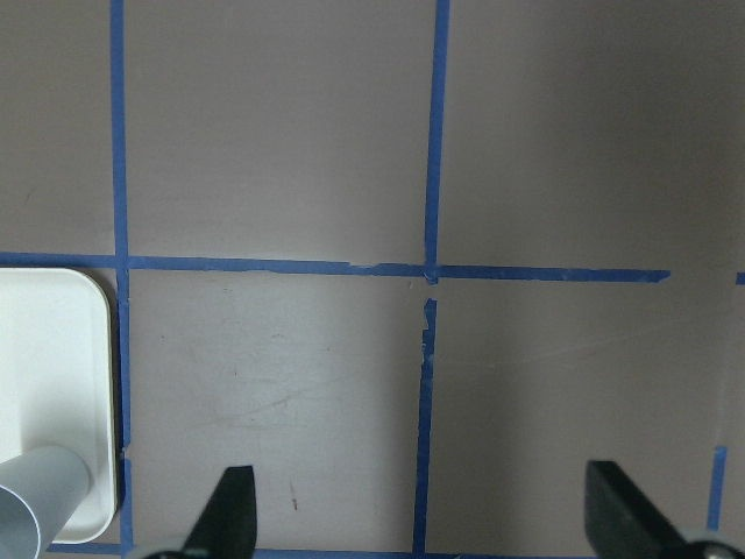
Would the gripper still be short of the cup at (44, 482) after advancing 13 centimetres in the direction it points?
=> yes
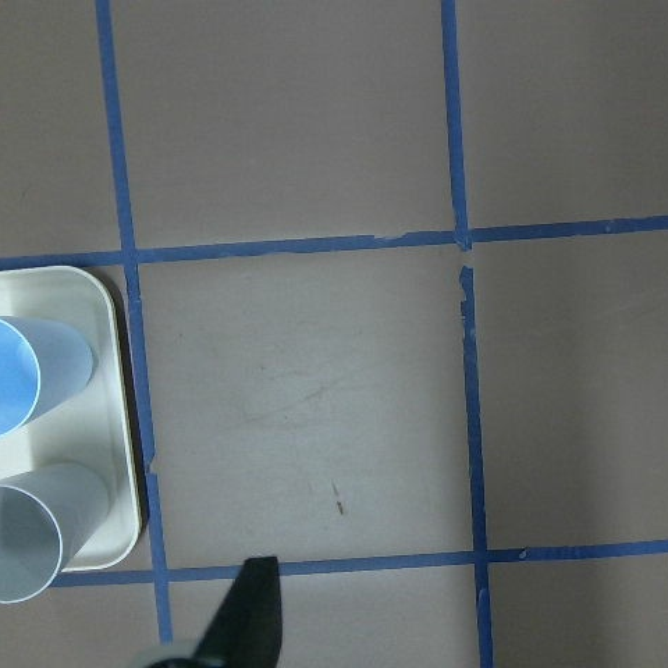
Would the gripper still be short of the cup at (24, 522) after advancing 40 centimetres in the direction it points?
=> no
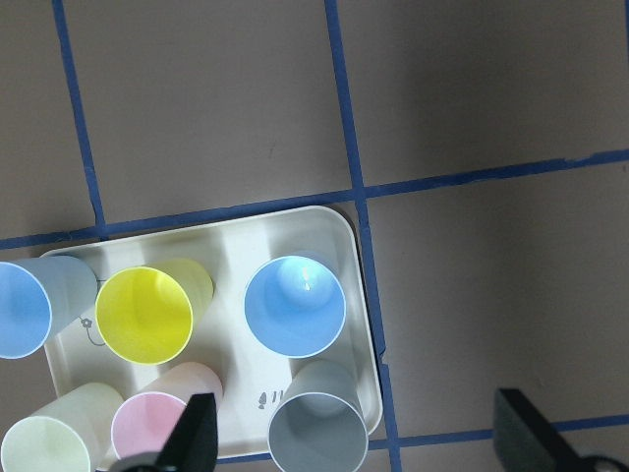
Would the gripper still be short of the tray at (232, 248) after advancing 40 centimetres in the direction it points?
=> no
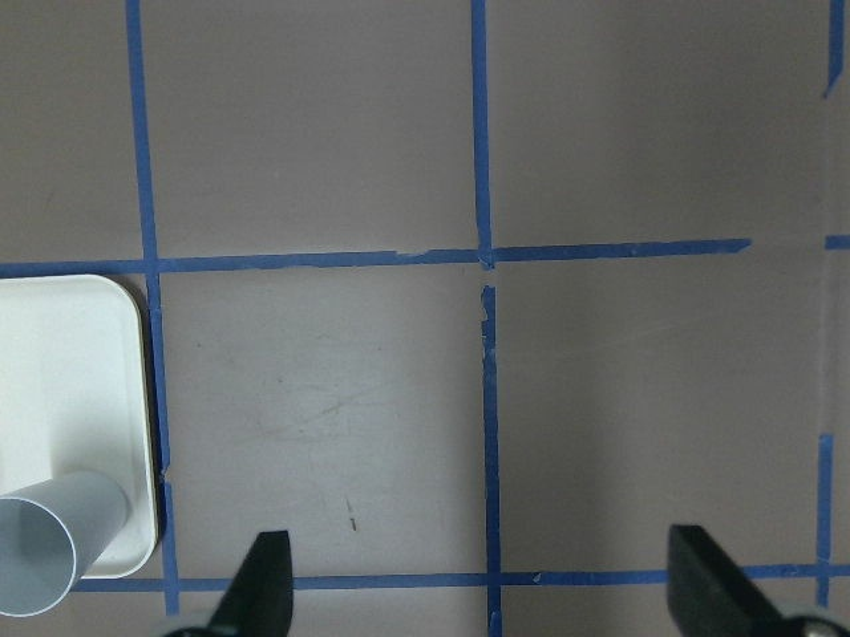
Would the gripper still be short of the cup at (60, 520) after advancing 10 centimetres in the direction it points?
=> yes
